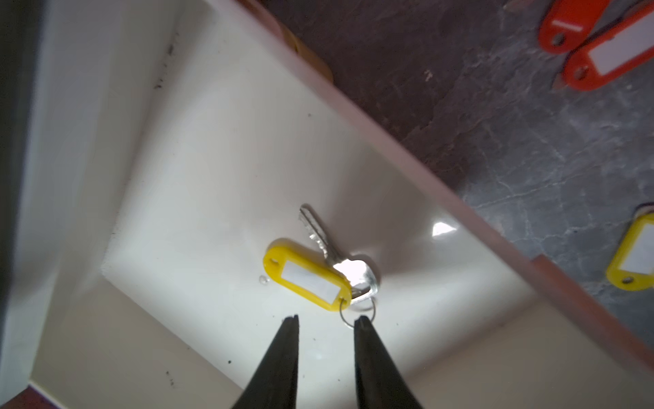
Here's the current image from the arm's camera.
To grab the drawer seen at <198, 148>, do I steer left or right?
left
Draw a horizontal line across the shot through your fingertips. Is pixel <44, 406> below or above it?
below
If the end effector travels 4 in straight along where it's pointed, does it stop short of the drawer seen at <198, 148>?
no
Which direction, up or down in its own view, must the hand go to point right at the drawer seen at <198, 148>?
up
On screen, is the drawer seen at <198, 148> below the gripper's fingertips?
no
